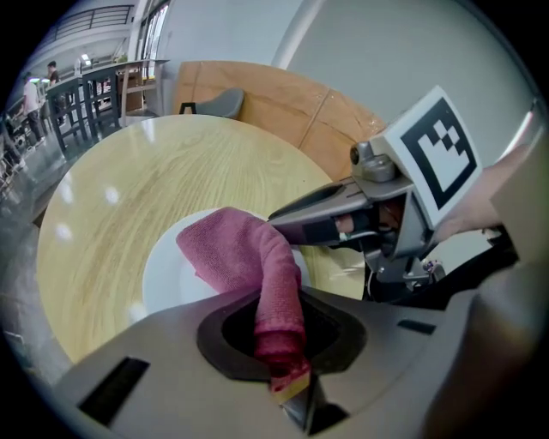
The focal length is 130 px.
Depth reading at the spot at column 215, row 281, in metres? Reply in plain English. The depth is 0.101m.
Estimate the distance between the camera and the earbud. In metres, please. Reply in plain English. I don't see any earbud in this image.
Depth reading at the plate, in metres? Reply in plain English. Its depth is about 0.090m.
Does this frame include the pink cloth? yes
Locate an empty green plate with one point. No empty green plate in view, so I can't say.
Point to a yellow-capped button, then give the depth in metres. I'd need a view that shows the yellow-capped button, and this one doesn't.
